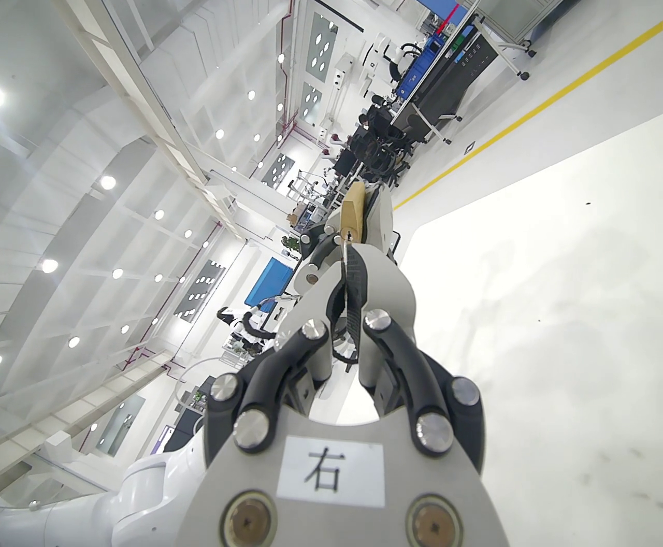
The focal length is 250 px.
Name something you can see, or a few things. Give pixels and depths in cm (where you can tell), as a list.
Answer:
- padlock (354, 209): 23.2 cm
- thin metal key (344, 261)

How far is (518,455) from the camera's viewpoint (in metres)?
0.222

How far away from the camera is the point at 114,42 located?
7.745 ft

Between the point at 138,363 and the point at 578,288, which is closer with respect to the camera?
the point at 578,288

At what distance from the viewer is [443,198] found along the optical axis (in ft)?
8.844

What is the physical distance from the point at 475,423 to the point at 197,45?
5.826 m

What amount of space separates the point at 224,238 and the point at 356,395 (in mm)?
7718

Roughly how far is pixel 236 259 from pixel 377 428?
25.919ft

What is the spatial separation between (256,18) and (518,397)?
702.7 centimetres

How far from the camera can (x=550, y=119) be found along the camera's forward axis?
1657mm

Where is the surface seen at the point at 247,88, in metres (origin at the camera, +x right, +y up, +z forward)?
(-2.117, 4.166, 5.825)

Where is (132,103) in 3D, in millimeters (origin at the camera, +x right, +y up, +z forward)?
(-3018, 2329, 3413)

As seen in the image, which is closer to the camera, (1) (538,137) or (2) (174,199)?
(1) (538,137)

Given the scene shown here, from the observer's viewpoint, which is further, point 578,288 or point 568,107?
point 568,107

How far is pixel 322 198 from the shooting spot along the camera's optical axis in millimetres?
6859

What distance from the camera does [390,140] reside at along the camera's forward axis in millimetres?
4751

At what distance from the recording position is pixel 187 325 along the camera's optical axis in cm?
698.1

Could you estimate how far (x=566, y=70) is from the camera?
1.703 meters
